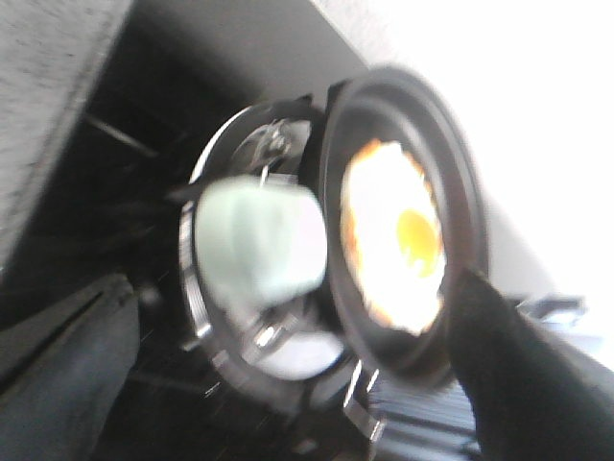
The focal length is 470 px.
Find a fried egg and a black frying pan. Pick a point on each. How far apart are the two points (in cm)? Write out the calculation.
Fried egg: at (390, 228), depth ≈ 25.2 cm
Black frying pan: at (387, 105), depth ≈ 26.4 cm
Offset in the image plane ≈ 6.8 cm
Depth offset = 26.4 - 25.2 = 1.2 cm
Straight-line distance = sqrt(offset in the image plane^2 + depth offset^2) = sqrt(6.8^2 + 1.2^2) = 6.9 cm
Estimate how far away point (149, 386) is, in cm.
21.8
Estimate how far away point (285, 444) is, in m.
0.27
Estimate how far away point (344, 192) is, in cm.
23.3
